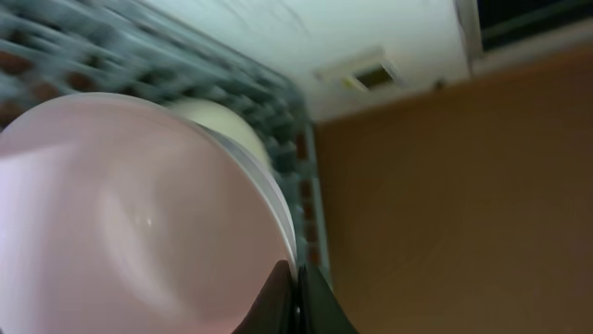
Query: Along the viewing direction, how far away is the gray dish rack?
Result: 305mm
